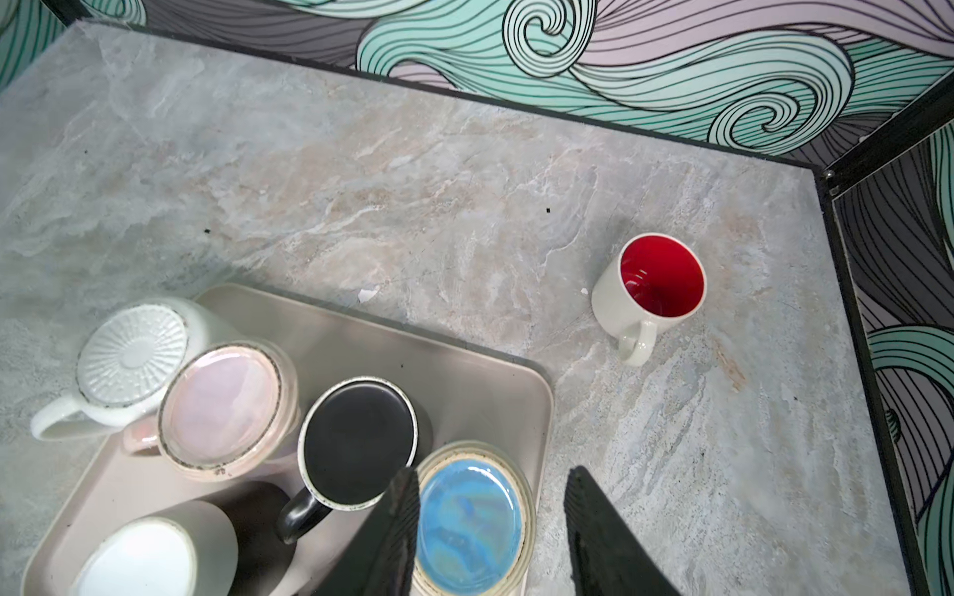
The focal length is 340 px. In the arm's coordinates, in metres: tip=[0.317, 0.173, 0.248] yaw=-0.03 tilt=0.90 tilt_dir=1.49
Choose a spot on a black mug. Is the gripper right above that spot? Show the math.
Black mug: pixel (361, 438)
Spot straight below the gripper: (473, 472)
Offset right in the image: about -0.079 m
Offset up in the image: about 0.019 m
Image right, in the arm's axes = (cos(yaw), sin(yaw)) = (cos(-0.03), sin(-0.03)) = (1.000, -0.030)
Image up, in the arm's axes = (-sin(yaw), cos(yaw)) = (0.030, 1.000)
Move = offset right * image right + offset up * image up = -0.079 * (1.000, -0.030) + 0.019 * (0.030, 1.000) = (-0.078, 0.021) m
Target = tip + move = (0.317, 0.173) + (-0.078, 0.021) = (0.239, 0.194) m
Length of the move = sqrt((-0.078)^2 + 0.021^2) = 0.081 m
Lined up (within 0.02 m)? 0.081 >= 0.02, so no
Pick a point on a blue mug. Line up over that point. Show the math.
Blue mug: pixel (470, 521)
Spot straight below the gripper: (473, 472)
Offset right in the image: about -0.001 m
Offset up in the image: about -0.025 m
Image right, in the arm's axes = (cos(yaw), sin(yaw)) = (cos(-0.03), sin(-0.03)) = (1.000, -0.030)
Image up, in the arm's axes = (-sin(yaw), cos(yaw)) = (0.030, 1.000)
Move = offset right * image right + offset up * image up = -0.001 * (1.000, -0.030) + (-0.025) * (0.030, 1.000) = (-0.002, -0.025) m
Target = tip + move = (0.317, 0.173) + (-0.002, -0.025) = (0.315, 0.148) m
Length of the move = sqrt((-0.002)^2 + (-0.025)^2) = 0.025 m
Lined up before the move (within 0.02 m)? 0.025 >= 0.02, so no
